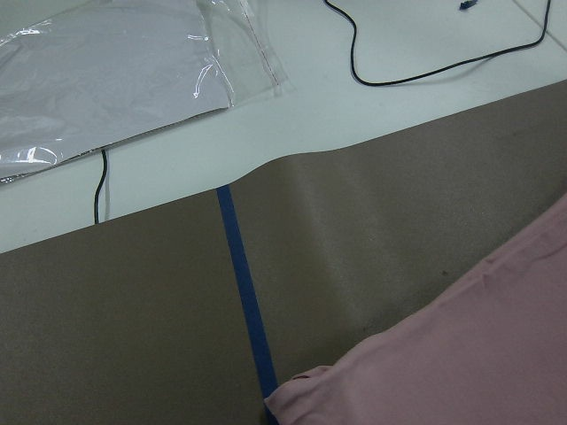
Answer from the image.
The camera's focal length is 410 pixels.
Give the depth of the point at column 550, row 296 relative to the camera. I need it in centimeters. -> 23.7 cm
Give the depth of the point at column 90, row 47 relative to the camera. I need it in centimeters. -> 59.7 cm
Give the depth of the point at column 411, row 268 relative to the camera. I need it in centimeters. -> 25.7 cm
Give the depth of the point at column 87, row 57 relative to the camera. I need it in centimeters. -> 58.6 cm
Give the depth of the point at column 35, row 187 relative to the camera. I need it in centimeters. -> 48.5 cm
Give the depth of the point at column 57, row 258 relative to the camera. I need it in centimeters. -> 30.1 cm
How much distance separates the camera from the point at column 166, row 206? I need it in centimeters. -> 31.0 cm
